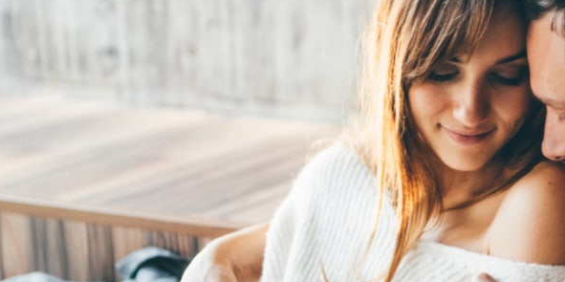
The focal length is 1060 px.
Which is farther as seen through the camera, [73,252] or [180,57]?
[180,57]

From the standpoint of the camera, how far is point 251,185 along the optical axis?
231 cm

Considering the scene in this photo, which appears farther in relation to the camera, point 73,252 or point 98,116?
point 98,116

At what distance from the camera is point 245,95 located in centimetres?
313

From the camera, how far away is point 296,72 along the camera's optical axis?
10.00 ft

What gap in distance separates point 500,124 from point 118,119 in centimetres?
203

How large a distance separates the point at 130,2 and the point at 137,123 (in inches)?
18.9

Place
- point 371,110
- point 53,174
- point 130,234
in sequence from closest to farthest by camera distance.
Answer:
point 371,110
point 130,234
point 53,174

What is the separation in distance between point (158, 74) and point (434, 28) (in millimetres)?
2198

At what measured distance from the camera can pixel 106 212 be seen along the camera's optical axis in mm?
2079

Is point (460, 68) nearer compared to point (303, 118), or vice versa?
point (460, 68)

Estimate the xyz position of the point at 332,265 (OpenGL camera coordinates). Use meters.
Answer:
(0.06, -0.16, -1.36)

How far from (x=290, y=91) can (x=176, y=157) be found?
0.58 meters

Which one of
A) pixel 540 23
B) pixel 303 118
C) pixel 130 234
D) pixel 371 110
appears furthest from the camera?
pixel 303 118

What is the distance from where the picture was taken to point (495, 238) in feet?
3.91

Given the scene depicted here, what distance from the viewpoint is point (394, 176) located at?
4.26ft

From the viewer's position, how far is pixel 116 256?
6.83 feet

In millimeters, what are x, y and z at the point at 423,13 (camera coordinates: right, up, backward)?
(157, 142, -1178)

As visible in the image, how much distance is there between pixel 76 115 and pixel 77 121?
0.34 feet

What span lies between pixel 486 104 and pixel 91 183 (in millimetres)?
1335

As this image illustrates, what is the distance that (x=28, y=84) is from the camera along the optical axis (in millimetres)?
3542

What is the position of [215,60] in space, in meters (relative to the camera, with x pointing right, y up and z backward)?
(-0.20, 0.24, -3.19)

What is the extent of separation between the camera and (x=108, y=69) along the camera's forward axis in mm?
3377
